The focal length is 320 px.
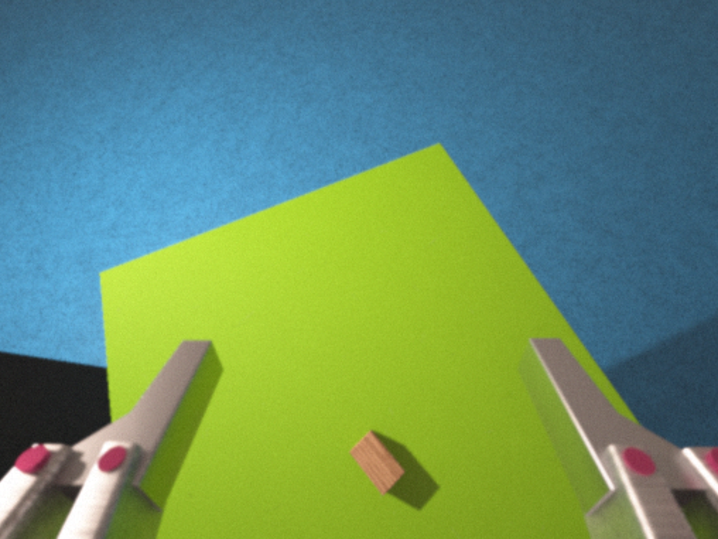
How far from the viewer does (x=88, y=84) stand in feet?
5.498

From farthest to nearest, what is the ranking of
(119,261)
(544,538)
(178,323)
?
(119,261) > (178,323) > (544,538)

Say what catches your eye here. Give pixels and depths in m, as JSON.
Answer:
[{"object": "block", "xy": [378, 461], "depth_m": 0.310}]

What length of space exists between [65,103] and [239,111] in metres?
0.930

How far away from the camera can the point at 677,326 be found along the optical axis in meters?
0.999

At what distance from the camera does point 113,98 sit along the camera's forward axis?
161.7 cm

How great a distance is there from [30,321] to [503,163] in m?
1.870

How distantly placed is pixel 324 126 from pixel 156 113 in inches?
32.94

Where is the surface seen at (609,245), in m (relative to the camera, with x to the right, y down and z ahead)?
(0.872, -0.084, 1.120)

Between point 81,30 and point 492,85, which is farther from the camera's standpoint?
point 81,30

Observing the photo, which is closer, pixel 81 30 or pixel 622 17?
pixel 622 17

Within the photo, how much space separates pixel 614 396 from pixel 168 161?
5.452 ft

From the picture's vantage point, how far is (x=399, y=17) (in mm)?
1716

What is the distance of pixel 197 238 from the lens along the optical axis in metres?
0.453

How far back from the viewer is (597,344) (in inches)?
39.12

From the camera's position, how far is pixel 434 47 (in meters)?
1.600

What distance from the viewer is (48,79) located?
171.4cm

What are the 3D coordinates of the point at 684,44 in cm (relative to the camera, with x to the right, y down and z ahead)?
(150.5, -103.9, 148.6)
